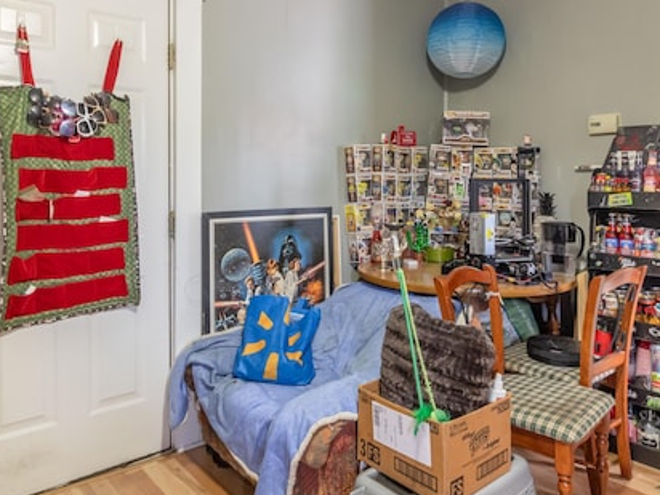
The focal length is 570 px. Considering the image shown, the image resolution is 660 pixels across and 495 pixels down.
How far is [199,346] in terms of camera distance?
2.54 m

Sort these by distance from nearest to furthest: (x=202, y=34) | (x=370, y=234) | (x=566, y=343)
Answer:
(x=566, y=343)
(x=202, y=34)
(x=370, y=234)

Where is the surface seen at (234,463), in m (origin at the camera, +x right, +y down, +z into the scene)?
(-0.35, 0.80, 2.13)

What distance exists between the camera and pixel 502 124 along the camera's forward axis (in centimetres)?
328

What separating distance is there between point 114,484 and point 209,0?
212 centimetres

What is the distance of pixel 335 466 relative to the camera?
183cm

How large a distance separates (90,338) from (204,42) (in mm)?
1379

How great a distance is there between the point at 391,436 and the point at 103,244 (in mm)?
1501

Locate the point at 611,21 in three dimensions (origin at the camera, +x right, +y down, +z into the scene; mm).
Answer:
(1371, -1103, 2695)

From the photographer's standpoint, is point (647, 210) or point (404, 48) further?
point (404, 48)

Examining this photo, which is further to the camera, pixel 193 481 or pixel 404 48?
pixel 404 48

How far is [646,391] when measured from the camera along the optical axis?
233cm

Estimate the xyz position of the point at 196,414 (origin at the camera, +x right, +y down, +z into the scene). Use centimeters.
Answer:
(-62, 78, 273)

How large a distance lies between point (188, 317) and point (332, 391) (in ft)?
3.29

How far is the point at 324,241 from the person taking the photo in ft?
10.0

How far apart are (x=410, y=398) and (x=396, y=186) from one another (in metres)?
1.88

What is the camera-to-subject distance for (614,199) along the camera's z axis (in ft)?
7.86

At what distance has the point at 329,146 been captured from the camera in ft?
10.1

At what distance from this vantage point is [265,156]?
2872 millimetres

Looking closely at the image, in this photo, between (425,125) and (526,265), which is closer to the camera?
(526,265)

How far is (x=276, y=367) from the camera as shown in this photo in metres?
2.23

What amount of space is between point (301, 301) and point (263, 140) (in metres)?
0.87

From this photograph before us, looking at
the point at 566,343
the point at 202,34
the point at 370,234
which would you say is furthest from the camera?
the point at 370,234
